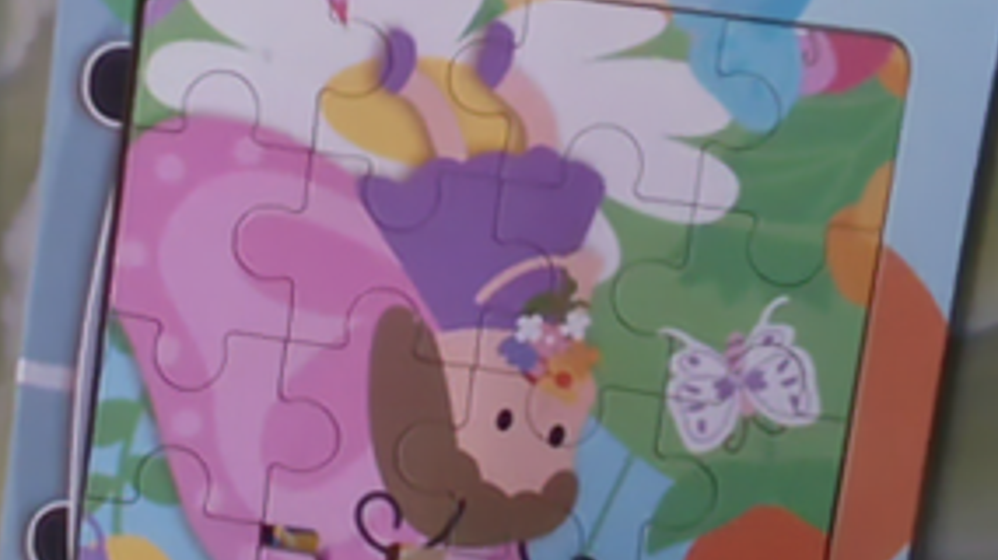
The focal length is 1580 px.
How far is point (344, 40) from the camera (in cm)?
25.3
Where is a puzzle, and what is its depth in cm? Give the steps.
Location: (474, 295)
Endpoints: (35, 293), (929, 401)
Span in pixels = √((929 - 35)² + (401 - 293)²) = 900 px
Real span ≈ 14.7 cm
Depth = focal length × real span / span in pixels = 1580 × 14.7 / 900 = 25.8 cm
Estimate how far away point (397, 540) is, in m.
0.26
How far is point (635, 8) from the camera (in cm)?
25.1
